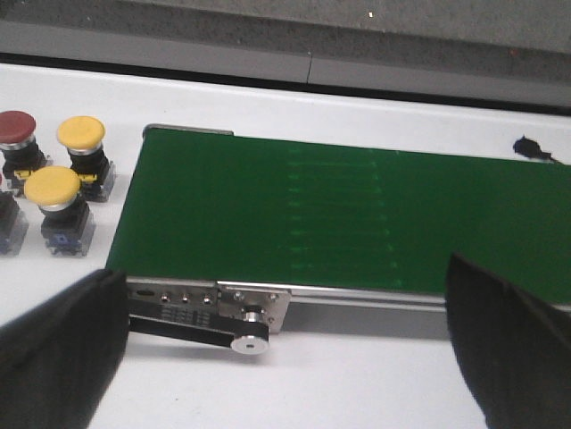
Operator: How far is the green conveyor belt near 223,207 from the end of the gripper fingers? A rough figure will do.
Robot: Around 24 centimetres
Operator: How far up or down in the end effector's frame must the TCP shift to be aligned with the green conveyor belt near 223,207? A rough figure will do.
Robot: Down 6 centimetres
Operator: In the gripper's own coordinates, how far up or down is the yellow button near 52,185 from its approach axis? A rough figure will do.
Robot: Down 4 centimetres
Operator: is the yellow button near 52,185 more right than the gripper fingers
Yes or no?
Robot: No
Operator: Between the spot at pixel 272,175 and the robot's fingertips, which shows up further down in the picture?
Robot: The robot's fingertips
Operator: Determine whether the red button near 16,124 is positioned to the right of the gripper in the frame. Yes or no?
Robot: No
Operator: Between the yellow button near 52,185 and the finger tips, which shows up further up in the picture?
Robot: The yellow button near 52,185
